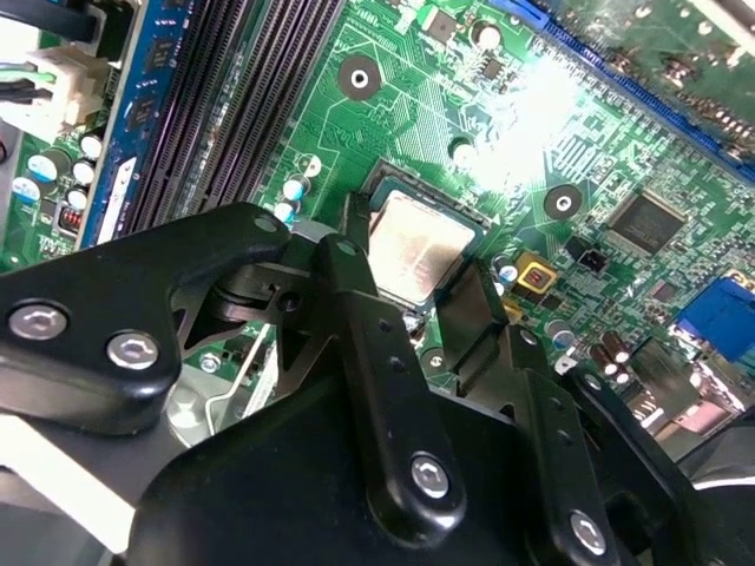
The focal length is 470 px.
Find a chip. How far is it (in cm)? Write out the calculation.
Position in the image: (645, 223)
Endpoints: (630, 244), (662, 202)
Apparent size = sqrt((662 - 630)^2 + (244 - 202)^2) = 53 px
Real size ≈ 1.7 cm
Depth = focal length * real size / apparent size = 470 * 1.7 / 53 = 15.1 cm
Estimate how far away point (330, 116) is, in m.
0.138
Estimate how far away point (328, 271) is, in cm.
10.4
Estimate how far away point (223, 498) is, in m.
0.055
